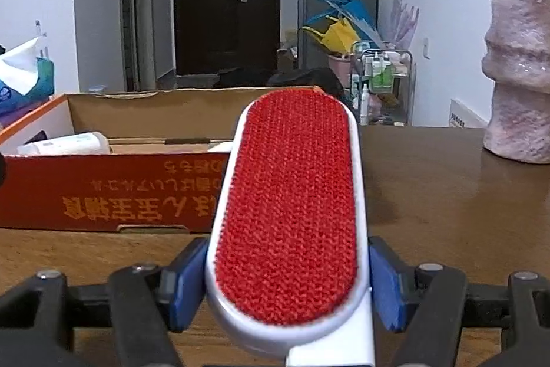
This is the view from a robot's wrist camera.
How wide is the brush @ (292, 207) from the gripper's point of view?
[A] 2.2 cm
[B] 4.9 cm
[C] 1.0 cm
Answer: [B]
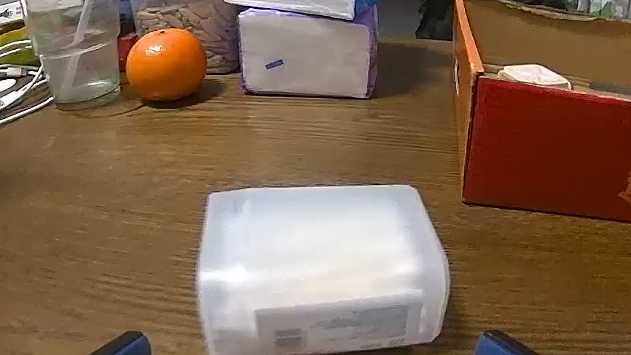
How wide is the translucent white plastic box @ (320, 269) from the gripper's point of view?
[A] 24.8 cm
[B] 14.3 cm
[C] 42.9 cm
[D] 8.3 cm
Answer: [D]
